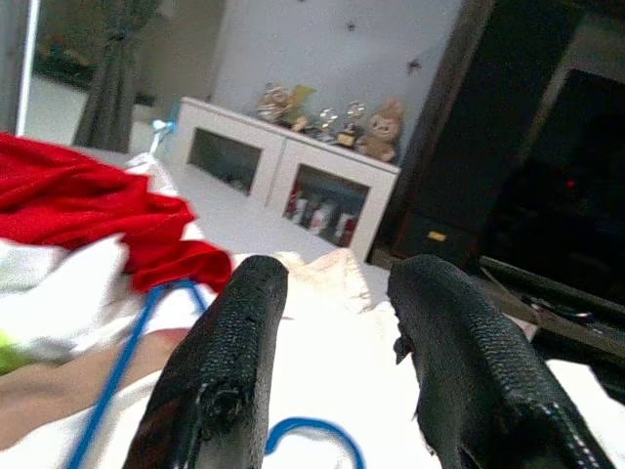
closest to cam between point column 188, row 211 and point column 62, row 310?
point column 62, row 310
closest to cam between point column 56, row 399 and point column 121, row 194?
point column 56, row 399
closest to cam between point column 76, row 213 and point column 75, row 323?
point column 75, row 323
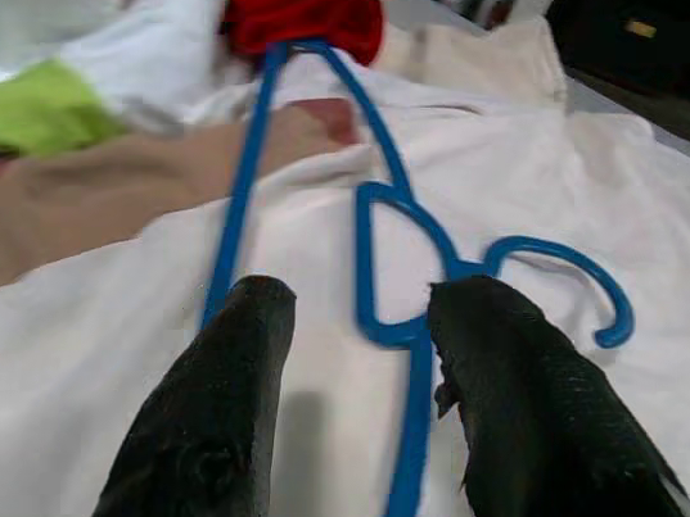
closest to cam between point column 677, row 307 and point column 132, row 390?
point column 132, row 390
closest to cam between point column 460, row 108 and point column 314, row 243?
point column 314, row 243
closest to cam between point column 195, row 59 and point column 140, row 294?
point column 140, row 294
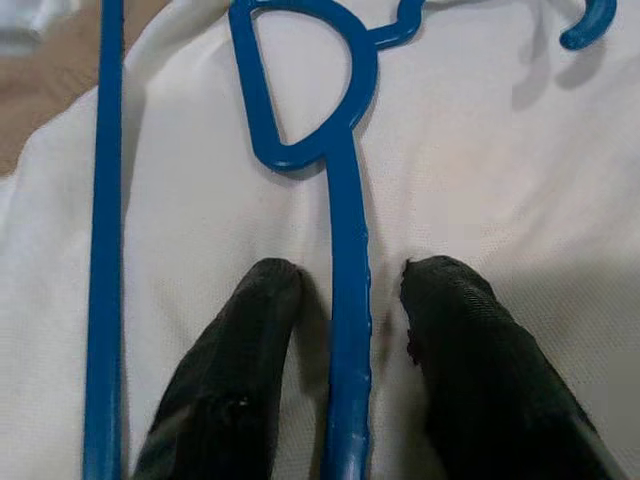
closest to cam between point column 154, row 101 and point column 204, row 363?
point column 204, row 363
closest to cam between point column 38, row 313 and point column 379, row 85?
point column 38, row 313
